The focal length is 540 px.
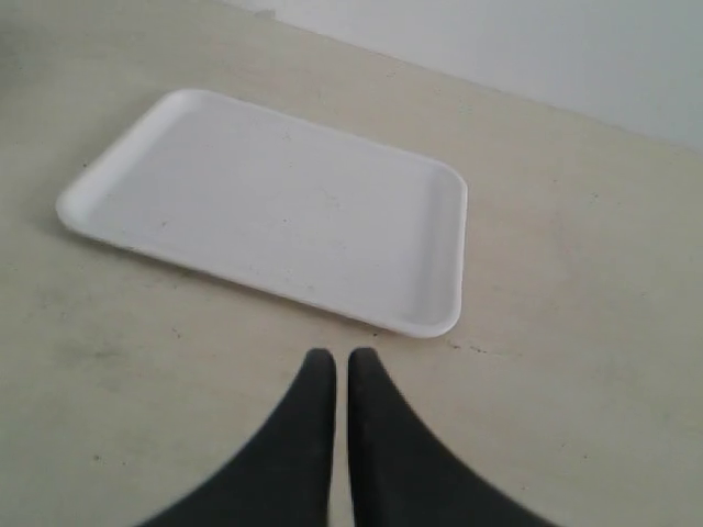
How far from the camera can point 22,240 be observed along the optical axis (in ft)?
1.061

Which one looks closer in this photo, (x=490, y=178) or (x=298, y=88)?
(x=490, y=178)

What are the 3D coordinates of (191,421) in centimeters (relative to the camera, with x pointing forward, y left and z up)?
(26.3, 7.7, -8.7)

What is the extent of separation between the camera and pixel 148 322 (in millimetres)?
300

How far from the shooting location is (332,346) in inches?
12.33

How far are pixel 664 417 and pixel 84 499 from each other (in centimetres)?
31.5

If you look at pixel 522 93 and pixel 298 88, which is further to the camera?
pixel 522 93

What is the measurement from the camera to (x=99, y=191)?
1.197 ft

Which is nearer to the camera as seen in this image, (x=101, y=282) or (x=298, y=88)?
(x=101, y=282)

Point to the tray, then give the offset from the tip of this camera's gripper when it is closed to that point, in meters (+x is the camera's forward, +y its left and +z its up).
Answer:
[275, 209], offset (0.269, 0.053, 0.055)

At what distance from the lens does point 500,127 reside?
56.2cm

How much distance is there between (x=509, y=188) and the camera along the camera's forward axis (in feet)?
1.573

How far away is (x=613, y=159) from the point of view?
560 mm

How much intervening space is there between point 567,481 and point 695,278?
0.246 meters

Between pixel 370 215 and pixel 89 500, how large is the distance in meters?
0.253

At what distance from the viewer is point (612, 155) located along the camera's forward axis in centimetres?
56.8

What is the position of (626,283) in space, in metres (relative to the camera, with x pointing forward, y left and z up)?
(0.415, -0.210, -0.032)

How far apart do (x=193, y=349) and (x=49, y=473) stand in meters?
0.085
